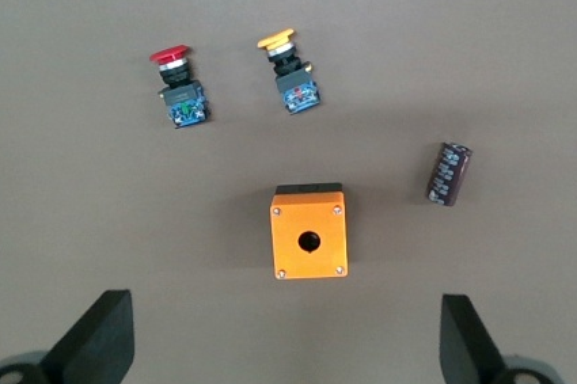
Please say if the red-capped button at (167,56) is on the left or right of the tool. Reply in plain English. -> Horizontally, the red-capped button at (167,56) is offset from the gripper to the left.
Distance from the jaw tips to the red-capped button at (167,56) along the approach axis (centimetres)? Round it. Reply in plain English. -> The fingertips would draw even with the red-capped button at (167,56) after a forward move of 36 cm.
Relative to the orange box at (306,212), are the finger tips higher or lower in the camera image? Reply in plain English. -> The finger tips are lower in the camera image.
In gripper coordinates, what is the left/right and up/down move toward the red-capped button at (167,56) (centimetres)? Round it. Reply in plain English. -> In the tool frame, pointing the fingers straight at the red-capped button at (167,56) calls for a shift of 14 cm left and 8 cm up.
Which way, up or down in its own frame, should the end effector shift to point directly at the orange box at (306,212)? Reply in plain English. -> In the tool frame, pointing straight at the orange box at (306,212) requires the gripper to move down.
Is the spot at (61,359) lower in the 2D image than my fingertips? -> Yes.
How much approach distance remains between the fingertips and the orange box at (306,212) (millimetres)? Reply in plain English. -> The gripper's remaining advance to be level with the orange box at (306,212) is 335 mm.
